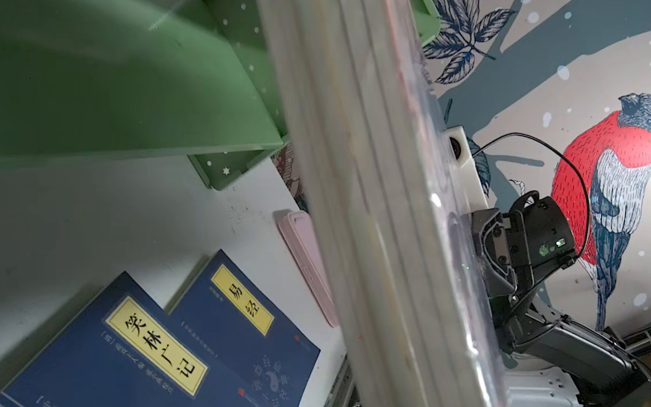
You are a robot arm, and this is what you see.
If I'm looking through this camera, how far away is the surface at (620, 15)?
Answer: 63.1 centimeters
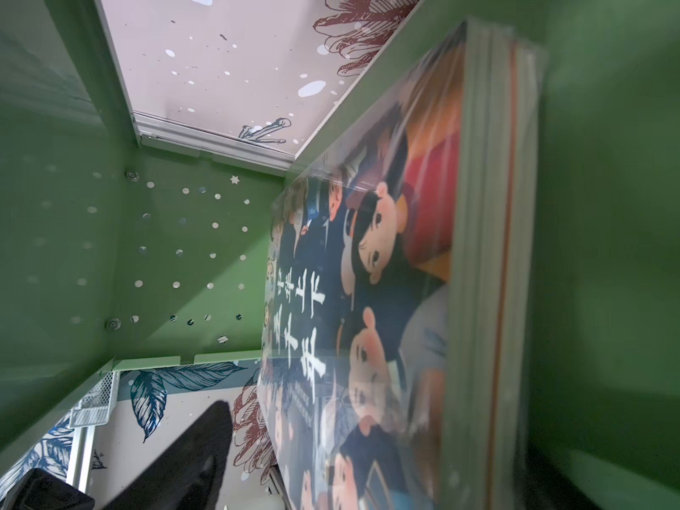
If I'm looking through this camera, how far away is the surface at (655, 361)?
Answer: 6.1 centimeters
